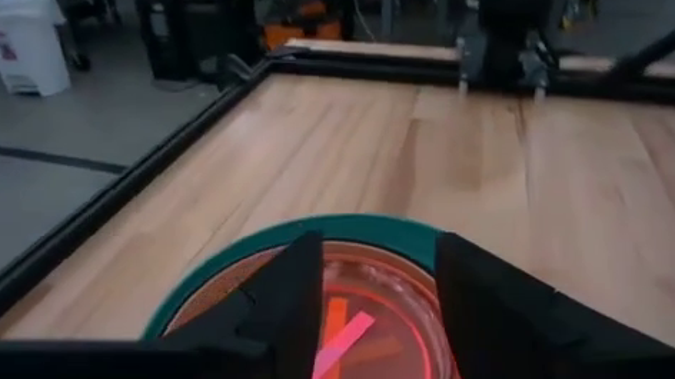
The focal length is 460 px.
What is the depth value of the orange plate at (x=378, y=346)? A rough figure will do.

29 cm

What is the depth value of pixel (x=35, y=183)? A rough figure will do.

204 cm

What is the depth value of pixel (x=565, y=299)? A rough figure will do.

7 cm

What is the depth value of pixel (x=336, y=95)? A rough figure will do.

68 cm

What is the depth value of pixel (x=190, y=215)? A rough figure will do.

44 cm

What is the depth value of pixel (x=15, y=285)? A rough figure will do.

36 cm

